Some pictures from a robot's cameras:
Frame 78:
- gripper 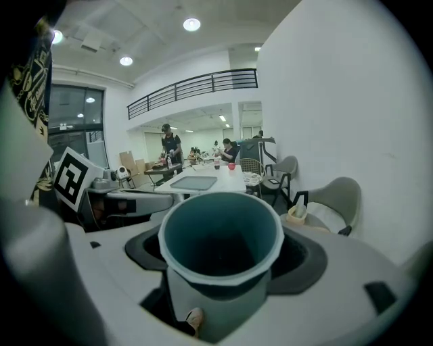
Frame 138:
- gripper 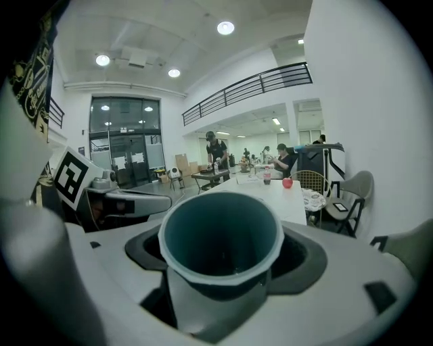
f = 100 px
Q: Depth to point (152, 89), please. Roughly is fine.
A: 3.9 metres
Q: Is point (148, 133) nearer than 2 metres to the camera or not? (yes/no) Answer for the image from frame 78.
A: no
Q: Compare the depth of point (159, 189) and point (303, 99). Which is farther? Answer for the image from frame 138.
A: point (159, 189)
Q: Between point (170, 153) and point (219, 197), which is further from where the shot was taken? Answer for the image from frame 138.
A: point (170, 153)
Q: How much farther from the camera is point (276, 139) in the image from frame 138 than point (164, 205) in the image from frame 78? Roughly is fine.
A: 5.2 metres
